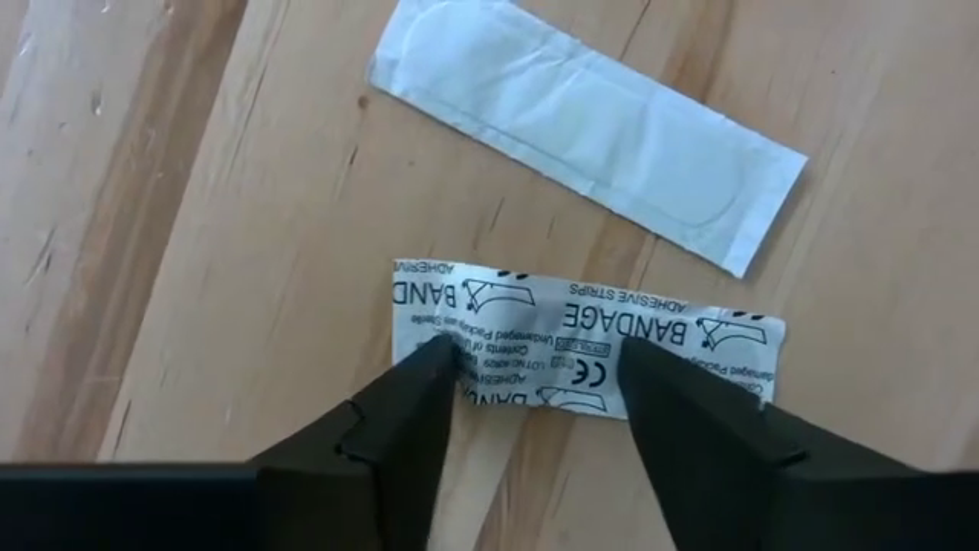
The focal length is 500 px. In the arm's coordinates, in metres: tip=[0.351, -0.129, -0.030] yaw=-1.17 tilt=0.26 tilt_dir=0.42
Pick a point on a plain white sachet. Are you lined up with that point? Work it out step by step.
Plain white sachet: pixel (589, 129)
Spot straight below the gripper: (538, 366)
Gap right in the picture ≈ 0.011 m
Gap up in the picture ≈ 0.051 m
Picture right, in the arm's axes = (cos(yaw), sin(yaw)) = (cos(-1.17), sin(-1.17)) = (0.390, -0.921)
Picture up, in the arm's axes = (-sin(yaw), cos(yaw)) = (0.921, 0.390)
Move = gap right × picture right + gap up × picture up = 0.011 × (0.390, -0.921) + 0.051 × (0.921, 0.390) = (0.051, 0.010) m
Goal = tip + move = (0.351, -0.129) + (0.051, 0.010) = (0.402, -0.119) m
Length of the move = √(0.051² + 0.010²) = 0.052 m
Lined up (within 0.02 m)? 0.052 ≥ 0.02, so no
